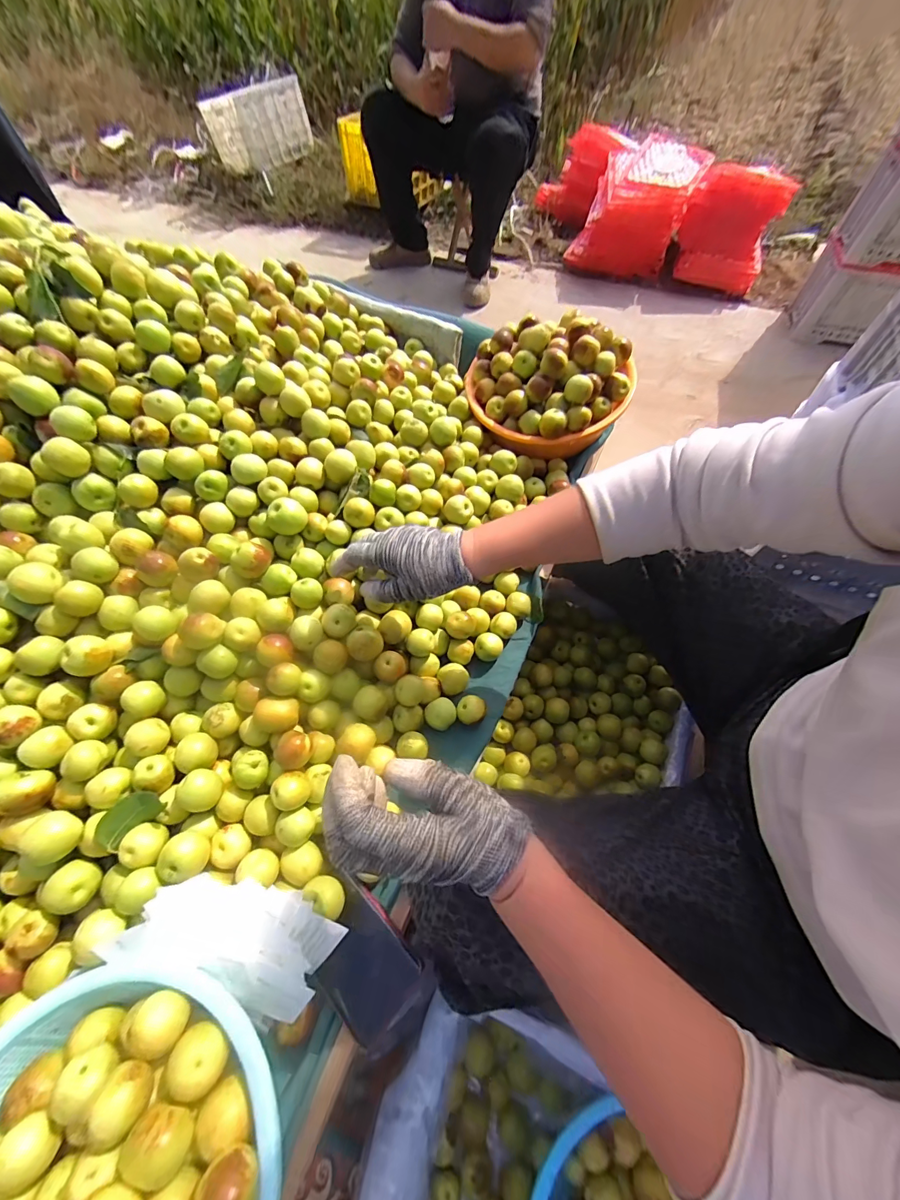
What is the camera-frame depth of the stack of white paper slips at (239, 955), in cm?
34.3
